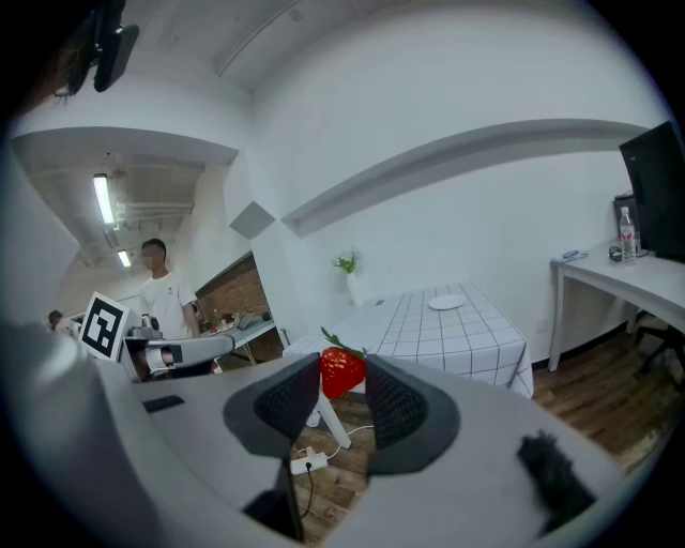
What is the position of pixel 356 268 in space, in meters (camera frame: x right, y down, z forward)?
(0.088, -0.034, 1.043)

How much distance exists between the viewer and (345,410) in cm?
97.1

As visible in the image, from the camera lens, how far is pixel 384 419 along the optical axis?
7.6cm

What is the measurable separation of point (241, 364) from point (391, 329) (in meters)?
2.610

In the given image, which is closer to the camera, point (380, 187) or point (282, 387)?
point (282, 387)

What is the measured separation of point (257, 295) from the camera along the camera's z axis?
1.631m

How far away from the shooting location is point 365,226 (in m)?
0.960

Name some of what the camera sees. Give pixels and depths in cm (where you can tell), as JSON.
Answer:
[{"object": "small white plate", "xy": [444, 303], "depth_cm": 60.5}, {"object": "power strip", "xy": [305, 463]}, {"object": "person", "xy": [162, 289]}, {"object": "red strawberry", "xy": [343, 373], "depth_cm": 10.0}]

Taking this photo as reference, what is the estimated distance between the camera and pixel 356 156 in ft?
2.449

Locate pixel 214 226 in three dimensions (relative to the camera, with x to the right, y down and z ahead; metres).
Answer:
(-1.596, -0.582, 1.649)

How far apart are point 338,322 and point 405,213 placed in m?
0.694

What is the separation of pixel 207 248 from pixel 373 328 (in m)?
2.426

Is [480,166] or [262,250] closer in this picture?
[480,166]

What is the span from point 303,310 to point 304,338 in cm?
38.1

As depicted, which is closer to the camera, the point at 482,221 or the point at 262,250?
the point at 482,221

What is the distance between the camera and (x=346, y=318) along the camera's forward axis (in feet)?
2.706

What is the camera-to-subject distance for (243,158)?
925 mm

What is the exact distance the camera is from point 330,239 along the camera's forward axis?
108.9cm
